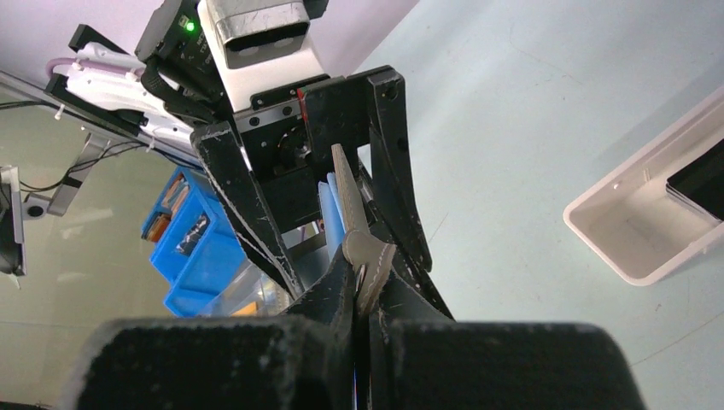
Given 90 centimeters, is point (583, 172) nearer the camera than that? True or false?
true
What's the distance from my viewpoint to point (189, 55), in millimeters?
roughly 228 millimeters
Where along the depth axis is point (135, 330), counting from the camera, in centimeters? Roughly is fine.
roughly 3 centimeters
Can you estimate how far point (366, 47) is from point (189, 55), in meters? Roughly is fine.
roughly 0.65 meters
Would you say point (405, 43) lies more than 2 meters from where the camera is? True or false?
false
